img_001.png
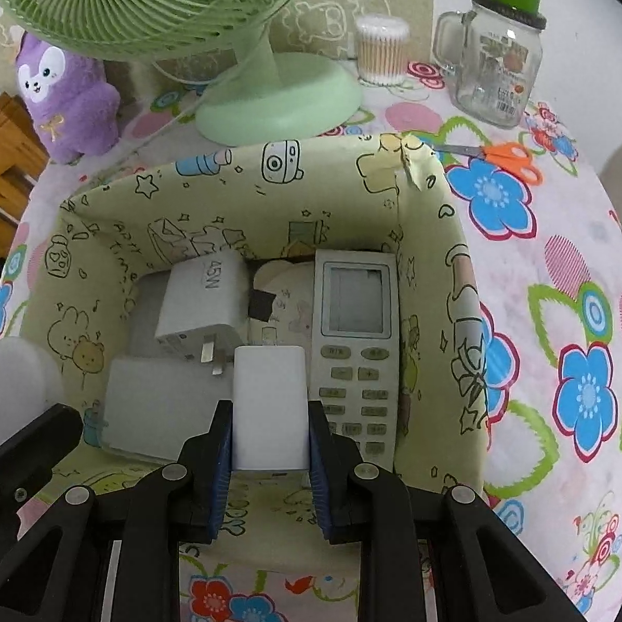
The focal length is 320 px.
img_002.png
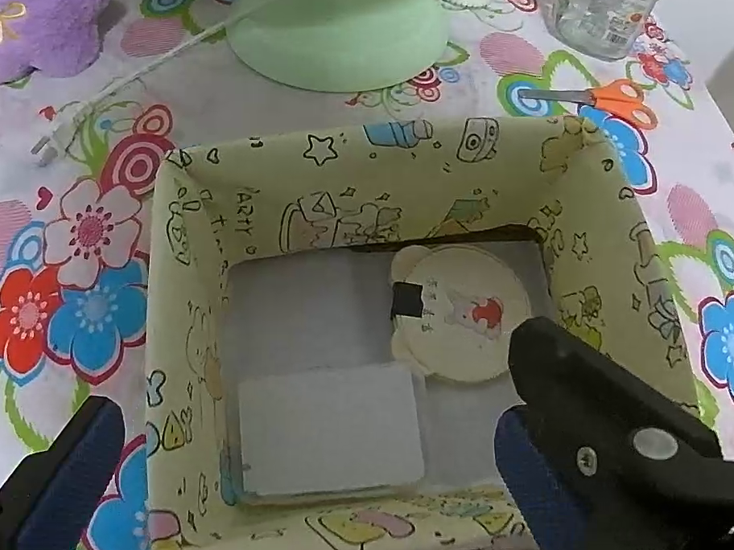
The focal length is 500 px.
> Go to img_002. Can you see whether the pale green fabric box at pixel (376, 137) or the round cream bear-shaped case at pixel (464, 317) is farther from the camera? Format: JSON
{"estimate": "round cream bear-shaped case"}
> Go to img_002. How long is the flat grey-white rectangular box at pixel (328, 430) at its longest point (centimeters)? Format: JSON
{"estimate_cm": 7.5}
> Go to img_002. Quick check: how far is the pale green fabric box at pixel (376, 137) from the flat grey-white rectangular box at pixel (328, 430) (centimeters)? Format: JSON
{"estimate_cm": 12.0}
